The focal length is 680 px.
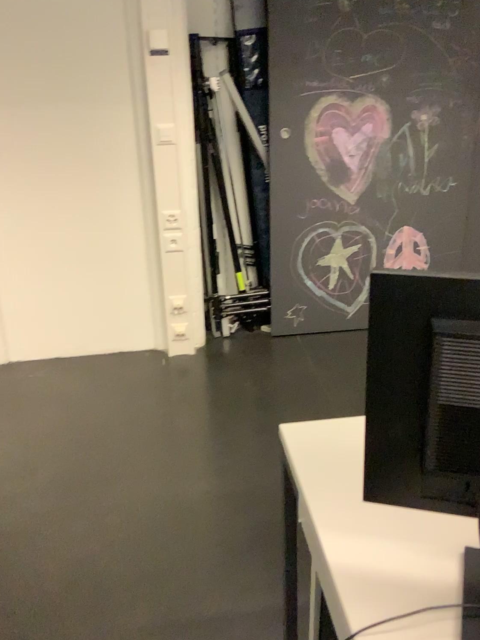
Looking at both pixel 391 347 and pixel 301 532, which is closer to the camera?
pixel 391 347

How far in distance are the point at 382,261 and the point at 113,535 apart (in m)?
1.94

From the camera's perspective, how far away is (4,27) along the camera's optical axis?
284 centimetres

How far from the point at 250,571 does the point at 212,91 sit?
7.59 ft

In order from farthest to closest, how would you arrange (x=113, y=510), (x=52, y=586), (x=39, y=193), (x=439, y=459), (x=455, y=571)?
1. (x=39, y=193)
2. (x=113, y=510)
3. (x=52, y=586)
4. (x=455, y=571)
5. (x=439, y=459)

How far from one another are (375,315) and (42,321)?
9.01 ft

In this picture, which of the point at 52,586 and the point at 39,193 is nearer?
the point at 52,586

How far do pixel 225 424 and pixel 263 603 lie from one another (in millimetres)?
978

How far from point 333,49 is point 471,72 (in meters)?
0.69

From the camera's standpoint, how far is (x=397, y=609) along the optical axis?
0.98 metres

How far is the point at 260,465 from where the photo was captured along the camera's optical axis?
2.56m

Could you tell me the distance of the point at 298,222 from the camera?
3.39 metres

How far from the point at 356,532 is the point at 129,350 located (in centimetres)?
249

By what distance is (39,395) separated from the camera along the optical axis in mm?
3106

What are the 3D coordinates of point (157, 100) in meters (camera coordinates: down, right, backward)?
(-0.97, -0.36, -2.99)

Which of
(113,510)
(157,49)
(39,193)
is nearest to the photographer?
(113,510)

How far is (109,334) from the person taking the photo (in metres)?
3.46

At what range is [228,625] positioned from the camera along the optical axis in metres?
1.88

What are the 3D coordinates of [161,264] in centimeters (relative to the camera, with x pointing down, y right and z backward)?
(-27, -38, -326)

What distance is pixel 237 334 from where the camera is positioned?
11.9ft

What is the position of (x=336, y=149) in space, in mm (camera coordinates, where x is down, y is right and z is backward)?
(-827, 469, -3248)

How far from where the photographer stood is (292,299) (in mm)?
3561

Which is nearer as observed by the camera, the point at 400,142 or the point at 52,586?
the point at 52,586
